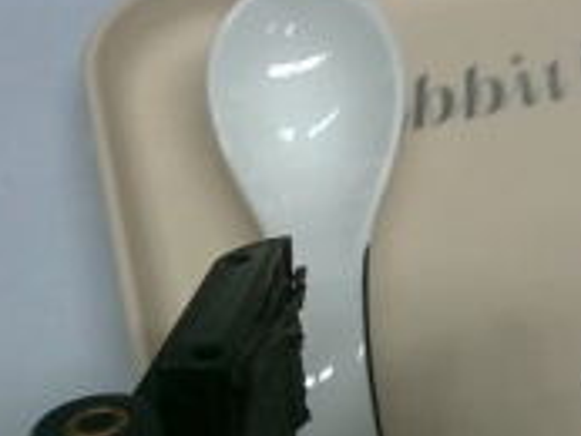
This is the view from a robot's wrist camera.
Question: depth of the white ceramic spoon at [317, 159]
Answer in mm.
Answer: Approximately 167 millimeters

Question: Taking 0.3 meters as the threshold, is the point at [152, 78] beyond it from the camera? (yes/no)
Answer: No

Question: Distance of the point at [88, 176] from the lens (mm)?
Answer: Approximately 175 millimeters

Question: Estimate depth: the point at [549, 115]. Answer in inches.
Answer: Approximately 7.0 inches

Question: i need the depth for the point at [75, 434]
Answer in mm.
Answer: Approximately 70 millimeters

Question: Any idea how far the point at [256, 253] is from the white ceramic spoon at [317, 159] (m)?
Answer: Approximately 0.071 meters

